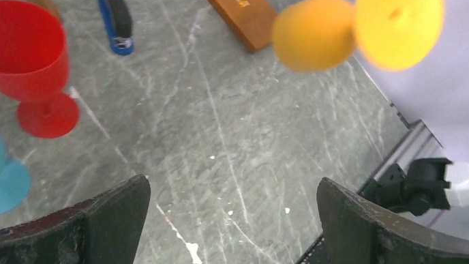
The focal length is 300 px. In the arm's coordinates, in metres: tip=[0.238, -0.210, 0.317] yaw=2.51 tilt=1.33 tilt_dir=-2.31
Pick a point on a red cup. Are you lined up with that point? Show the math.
Red cup: pixel (10, 33)
Where the gripper would land if lowered vertically: (148, 240)
Offset right in the picture ≈ -0.182 m
Offset up in the picture ≈ 0.181 m
Picture right, in the arm's axes = (cos(yaw), sin(yaw)) = (cos(2.51), sin(2.51)) = (-0.807, 0.590)
Picture up, in the arm's axes = (-sin(yaw), cos(yaw)) = (-0.590, -0.807)
Move = offset right × picture right + offset up × picture up = -0.182 × (-0.807, 0.590) + 0.181 × (-0.590, -0.807) = (0.040, -0.253) m
Goal = tip + move = (0.238, -0.210) + (0.040, -0.253) = (0.278, -0.463) m
Length of the move = √(0.040² + (-0.253)²) = 0.256 m
Lined up (within 0.02 m)? 0.256 ≥ 0.02, so no
